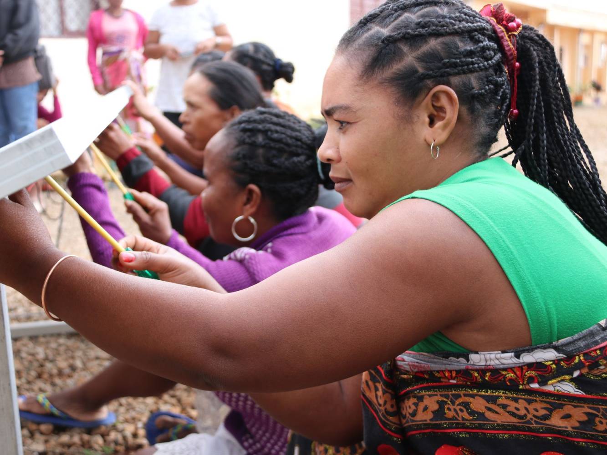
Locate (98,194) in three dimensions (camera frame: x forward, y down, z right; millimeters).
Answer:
(2091, -100, -621)

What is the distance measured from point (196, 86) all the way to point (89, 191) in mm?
1445

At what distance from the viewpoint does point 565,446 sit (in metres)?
1.14

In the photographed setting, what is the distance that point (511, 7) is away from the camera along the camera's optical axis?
834 inches

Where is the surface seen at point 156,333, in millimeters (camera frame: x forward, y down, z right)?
(1023, 157, -217)

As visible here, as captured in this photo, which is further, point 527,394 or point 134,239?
point 134,239

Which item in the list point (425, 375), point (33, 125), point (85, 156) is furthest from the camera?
point (33, 125)

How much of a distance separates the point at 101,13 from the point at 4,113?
5.35 ft

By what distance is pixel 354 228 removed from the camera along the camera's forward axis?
2.45 metres

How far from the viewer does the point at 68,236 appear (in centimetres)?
650

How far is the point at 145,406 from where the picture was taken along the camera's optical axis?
3.09m

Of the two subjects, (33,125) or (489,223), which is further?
(33,125)

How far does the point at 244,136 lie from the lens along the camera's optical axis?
2.29 meters

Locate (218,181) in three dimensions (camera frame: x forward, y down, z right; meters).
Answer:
(2.32, -0.15, -0.29)

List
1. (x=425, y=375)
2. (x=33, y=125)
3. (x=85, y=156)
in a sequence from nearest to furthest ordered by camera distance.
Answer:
(x=425, y=375) → (x=85, y=156) → (x=33, y=125)

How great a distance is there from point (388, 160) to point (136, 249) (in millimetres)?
564

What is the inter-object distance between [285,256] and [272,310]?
1.02 metres

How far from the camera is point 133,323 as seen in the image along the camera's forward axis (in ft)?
3.35

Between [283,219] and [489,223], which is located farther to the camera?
[283,219]

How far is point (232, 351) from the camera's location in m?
1.03

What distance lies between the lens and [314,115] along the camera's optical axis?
452 inches

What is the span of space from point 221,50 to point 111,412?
3183 mm

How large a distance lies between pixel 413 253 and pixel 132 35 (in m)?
5.93
